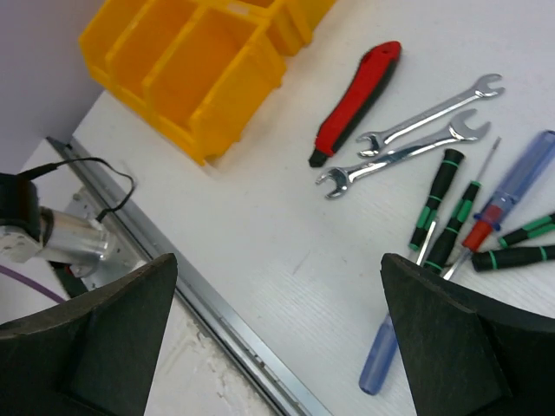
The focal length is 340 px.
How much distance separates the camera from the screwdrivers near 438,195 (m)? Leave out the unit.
0.305
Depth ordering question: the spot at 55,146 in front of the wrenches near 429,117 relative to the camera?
no
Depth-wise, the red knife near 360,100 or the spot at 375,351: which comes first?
spot at 375,351
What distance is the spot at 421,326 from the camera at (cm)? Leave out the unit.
10.7
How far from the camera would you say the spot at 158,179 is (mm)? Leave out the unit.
488
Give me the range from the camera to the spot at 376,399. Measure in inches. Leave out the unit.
11.3
